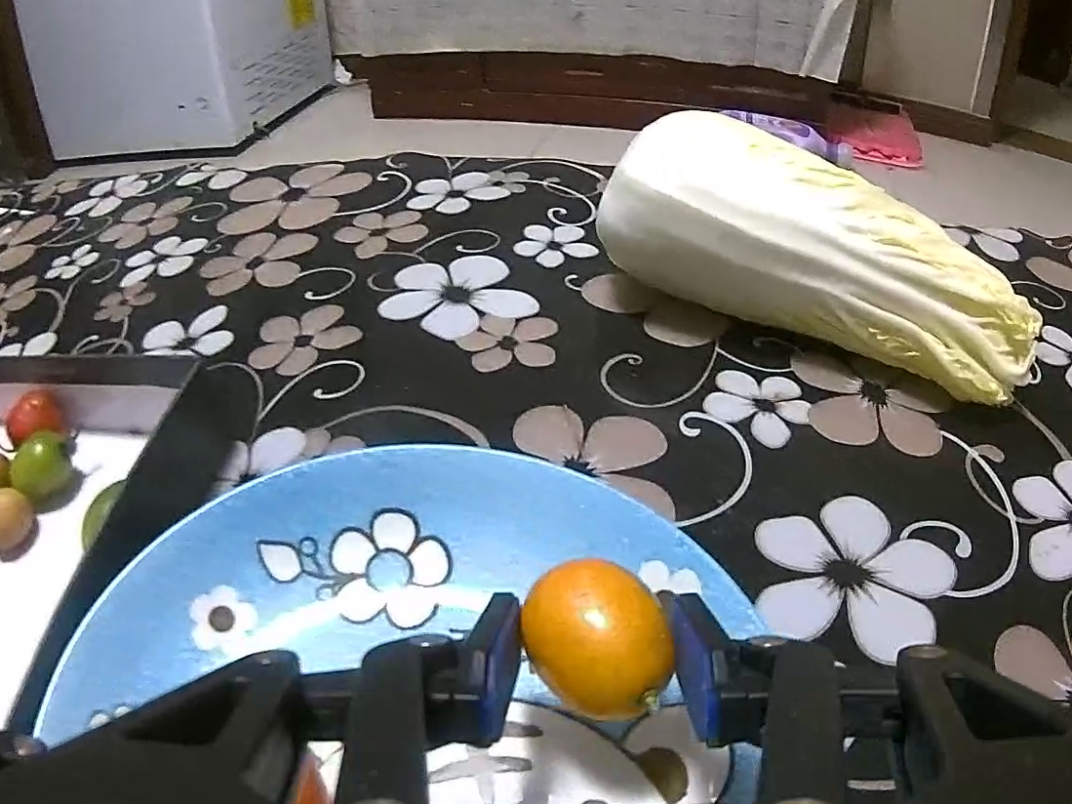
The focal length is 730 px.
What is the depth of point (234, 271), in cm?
36.9
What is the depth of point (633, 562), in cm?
20.4
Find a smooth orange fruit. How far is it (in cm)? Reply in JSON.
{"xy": [599, 641], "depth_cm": 13.0}
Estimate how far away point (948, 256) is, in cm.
27.1
